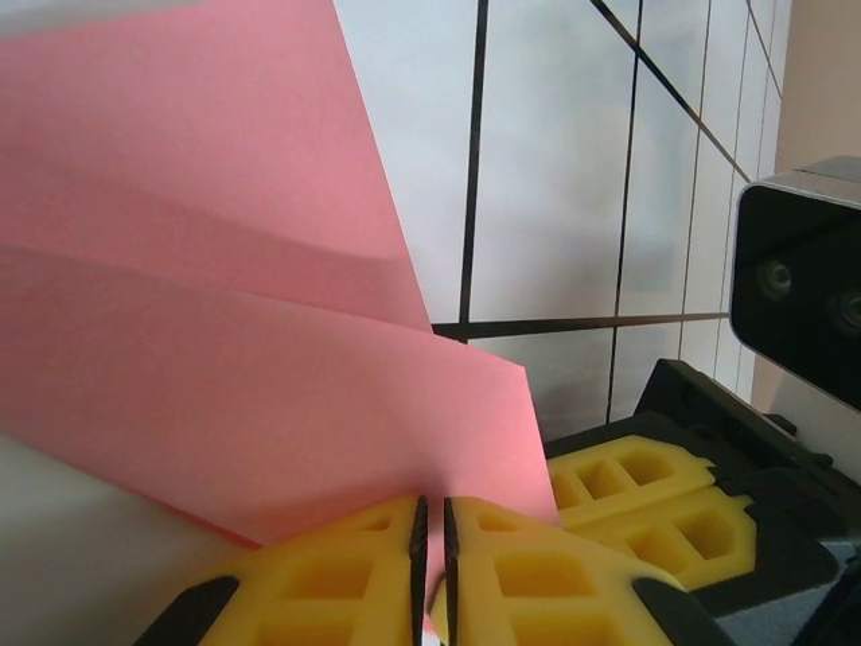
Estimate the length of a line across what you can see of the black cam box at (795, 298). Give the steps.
Physical span ≈ 4.4 cm
Endpoints: (795, 171), (795, 374)
Apparent span = 374 − 171 = 203 px
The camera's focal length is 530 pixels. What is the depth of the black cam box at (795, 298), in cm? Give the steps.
Depth = focal length × physical span / apparent span = 530 × 4.4 / 203 = 11.5 cm
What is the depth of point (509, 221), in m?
0.13
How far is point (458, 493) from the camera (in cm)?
9.6
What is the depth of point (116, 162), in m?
0.06
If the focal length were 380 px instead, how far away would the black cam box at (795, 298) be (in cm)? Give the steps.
Depth = focal length × physical span / apparent span = 380 × 4.4 / 203 = 8.2 cm
